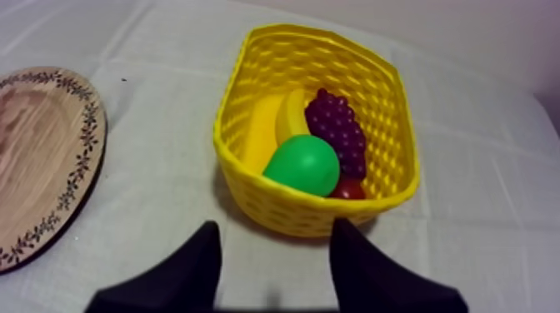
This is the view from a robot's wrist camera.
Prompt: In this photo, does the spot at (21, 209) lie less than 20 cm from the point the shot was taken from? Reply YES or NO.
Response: NO

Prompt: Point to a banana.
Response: (294, 115)

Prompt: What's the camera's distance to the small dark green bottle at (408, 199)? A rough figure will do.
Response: not in frame

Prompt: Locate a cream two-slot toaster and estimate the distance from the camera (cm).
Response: cream two-slot toaster not found

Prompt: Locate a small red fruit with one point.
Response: (350, 191)

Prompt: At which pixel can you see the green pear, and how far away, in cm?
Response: (302, 165), 28 cm

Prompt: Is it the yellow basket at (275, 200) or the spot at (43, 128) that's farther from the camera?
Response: the spot at (43, 128)

